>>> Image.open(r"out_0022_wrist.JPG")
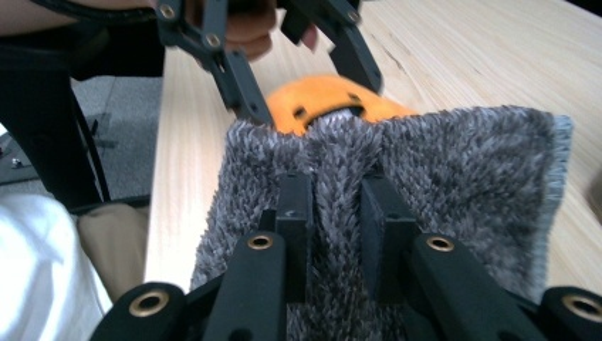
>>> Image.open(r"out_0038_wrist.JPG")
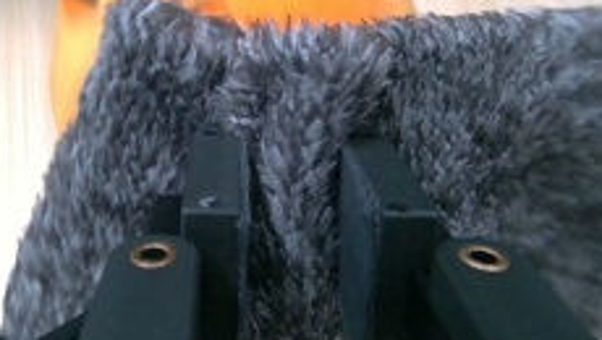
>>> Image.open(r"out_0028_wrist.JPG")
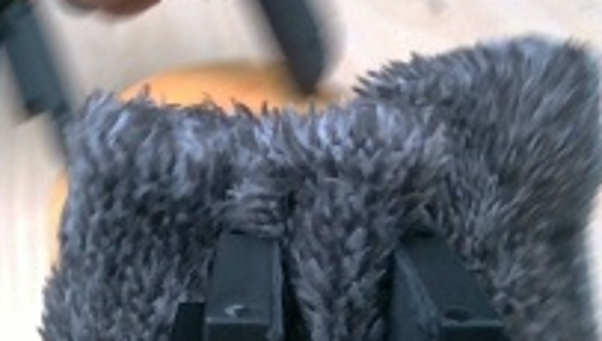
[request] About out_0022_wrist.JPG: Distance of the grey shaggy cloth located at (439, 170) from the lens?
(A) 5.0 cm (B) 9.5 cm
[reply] B
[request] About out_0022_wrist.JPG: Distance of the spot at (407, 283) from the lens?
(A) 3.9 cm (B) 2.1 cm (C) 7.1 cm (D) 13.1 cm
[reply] C
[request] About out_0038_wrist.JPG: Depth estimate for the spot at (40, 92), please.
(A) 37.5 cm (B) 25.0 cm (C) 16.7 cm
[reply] B
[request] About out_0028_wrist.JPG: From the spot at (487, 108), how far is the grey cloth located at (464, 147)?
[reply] 0.7 cm.
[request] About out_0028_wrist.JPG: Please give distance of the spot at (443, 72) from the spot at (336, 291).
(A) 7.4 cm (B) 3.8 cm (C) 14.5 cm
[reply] B
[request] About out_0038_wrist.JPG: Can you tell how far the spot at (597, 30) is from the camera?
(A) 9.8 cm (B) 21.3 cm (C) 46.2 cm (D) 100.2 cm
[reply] A
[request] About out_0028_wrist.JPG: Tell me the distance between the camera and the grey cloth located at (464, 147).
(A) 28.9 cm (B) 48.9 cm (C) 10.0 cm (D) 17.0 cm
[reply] C
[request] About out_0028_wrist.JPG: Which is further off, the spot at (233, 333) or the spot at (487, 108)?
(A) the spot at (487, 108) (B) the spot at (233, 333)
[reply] A
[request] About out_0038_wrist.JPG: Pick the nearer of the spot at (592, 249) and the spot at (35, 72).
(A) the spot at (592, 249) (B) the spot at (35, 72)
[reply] A
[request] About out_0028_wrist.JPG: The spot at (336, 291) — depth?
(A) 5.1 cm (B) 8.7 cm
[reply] B
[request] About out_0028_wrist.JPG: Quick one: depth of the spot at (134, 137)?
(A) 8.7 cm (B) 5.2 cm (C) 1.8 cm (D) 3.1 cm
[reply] A
